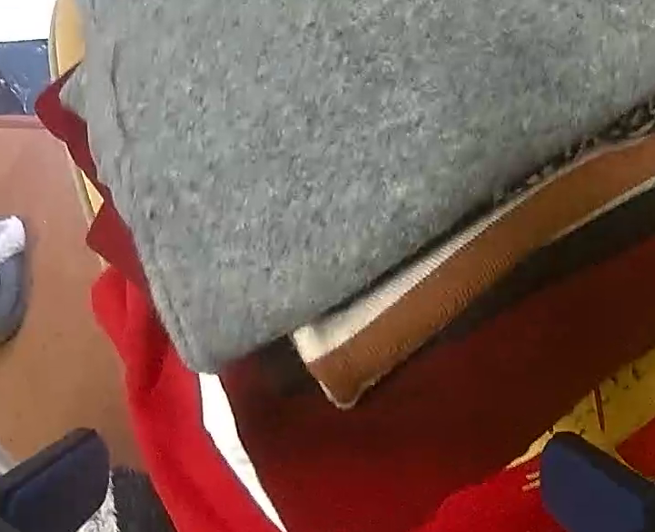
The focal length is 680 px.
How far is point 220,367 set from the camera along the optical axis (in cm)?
17.9

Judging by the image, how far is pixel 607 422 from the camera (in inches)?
11.90

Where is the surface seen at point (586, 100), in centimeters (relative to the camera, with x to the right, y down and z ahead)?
(7.4, -4.8, 18.2)

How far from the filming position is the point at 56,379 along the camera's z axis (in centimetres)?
108.7

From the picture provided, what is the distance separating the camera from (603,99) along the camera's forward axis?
0.182m

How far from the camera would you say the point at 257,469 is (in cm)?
19.2

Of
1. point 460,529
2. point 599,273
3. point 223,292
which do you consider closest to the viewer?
point 223,292

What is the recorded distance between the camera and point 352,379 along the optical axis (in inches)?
7.41

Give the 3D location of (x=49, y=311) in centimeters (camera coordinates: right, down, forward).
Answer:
(-50.1, 8.0, 115.1)

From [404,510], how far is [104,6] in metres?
0.222

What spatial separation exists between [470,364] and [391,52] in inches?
3.81

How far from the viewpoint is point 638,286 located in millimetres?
215

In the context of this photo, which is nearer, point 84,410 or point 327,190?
point 327,190

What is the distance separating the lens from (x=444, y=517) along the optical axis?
30.3 centimetres

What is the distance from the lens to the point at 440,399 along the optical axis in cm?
20.0

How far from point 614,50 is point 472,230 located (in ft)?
0.232

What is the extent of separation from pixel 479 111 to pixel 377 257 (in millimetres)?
50

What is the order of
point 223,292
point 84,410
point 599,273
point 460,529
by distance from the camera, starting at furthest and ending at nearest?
point 84,410
point 460,529
point 599,273
point 223,292

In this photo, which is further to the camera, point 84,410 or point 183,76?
point 84,410

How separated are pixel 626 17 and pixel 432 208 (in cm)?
9.0

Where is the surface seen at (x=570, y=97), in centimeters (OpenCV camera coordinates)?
(6.9, -4.9, 18.2)

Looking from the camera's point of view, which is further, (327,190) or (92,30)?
(92,30)

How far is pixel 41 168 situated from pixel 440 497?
132.3cm
